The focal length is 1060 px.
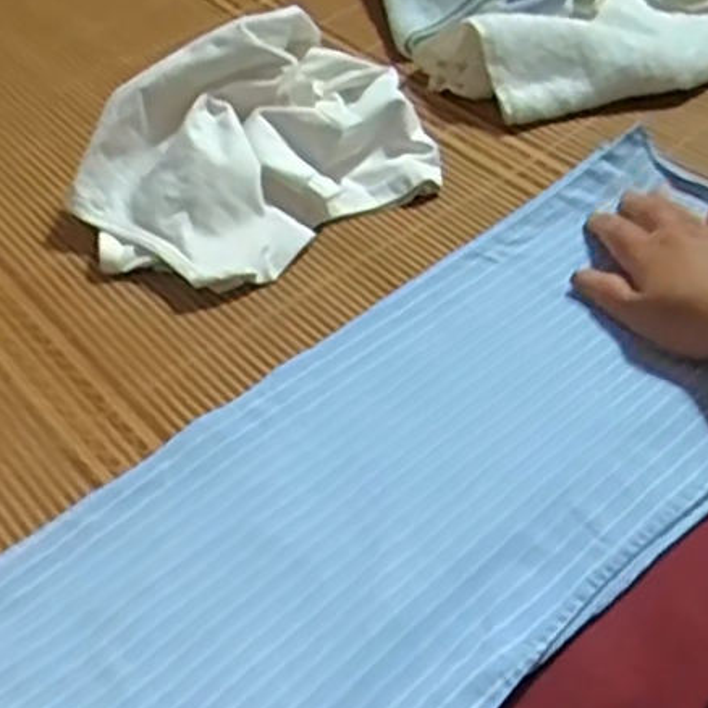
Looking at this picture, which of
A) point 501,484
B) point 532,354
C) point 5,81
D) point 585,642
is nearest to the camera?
point 585,642

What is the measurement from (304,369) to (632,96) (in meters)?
0.361

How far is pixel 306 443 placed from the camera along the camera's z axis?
587mm

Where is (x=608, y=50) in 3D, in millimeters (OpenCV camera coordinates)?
(194, -231, 795)

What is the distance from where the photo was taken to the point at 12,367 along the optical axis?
25.80 inches

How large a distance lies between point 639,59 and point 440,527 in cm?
43.3

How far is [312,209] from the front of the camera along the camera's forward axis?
719 mm

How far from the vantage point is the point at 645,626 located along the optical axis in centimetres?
51.4

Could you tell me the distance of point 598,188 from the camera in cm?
72.7

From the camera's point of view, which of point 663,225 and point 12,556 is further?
point 663,225

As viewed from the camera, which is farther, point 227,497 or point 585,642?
point 227,497

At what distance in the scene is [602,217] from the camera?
68.9 centimetres

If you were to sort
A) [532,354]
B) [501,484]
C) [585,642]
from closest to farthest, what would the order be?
[585,642] < [501,484] < [532,354]

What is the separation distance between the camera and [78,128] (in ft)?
2.774

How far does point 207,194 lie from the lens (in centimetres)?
70.3

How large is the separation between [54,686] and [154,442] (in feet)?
0.493

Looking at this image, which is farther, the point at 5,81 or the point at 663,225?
the point at 5,81

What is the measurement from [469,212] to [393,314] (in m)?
0.129

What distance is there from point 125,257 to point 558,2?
1.309 feet

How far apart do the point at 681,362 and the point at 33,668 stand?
1.241 ft

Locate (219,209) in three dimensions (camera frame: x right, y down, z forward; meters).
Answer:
(-0.089, -0.096, 0.703)

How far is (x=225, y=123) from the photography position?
72.1 centimetres

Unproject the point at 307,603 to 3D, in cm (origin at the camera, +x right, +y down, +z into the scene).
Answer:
(-2.2, 11.9, 51.6)
